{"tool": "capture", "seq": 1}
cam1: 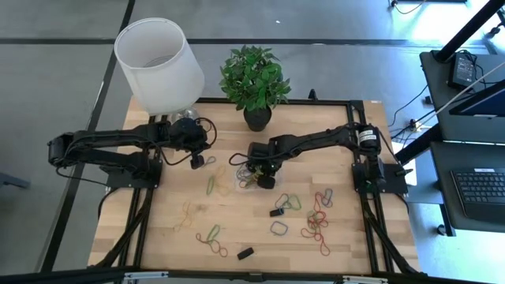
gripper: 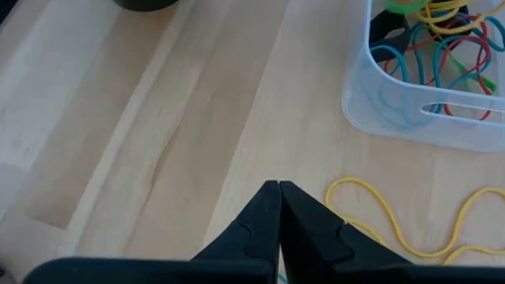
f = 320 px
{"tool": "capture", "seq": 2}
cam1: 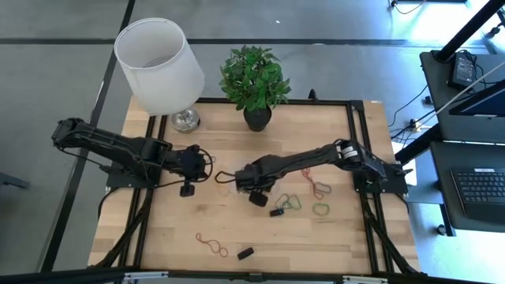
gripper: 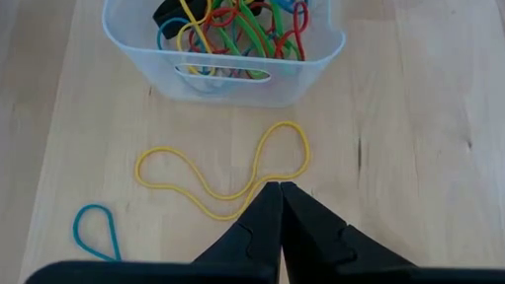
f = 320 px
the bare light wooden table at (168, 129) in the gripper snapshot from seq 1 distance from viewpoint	9.7 in.
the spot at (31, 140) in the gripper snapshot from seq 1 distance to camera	9.5 in.
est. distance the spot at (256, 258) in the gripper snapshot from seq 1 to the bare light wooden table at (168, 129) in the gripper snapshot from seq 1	7.9 in.
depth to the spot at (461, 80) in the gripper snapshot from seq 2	10.6 in.
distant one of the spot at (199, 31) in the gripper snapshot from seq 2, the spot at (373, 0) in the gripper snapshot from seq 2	The spot at (373, 0) in the gripper snapshot from seq 2.
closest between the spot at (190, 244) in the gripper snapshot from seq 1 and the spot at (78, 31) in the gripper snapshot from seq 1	The spot at (190, 244) in the gripper snapshot from seq 1.
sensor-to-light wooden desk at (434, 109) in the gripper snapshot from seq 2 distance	10.2 in.
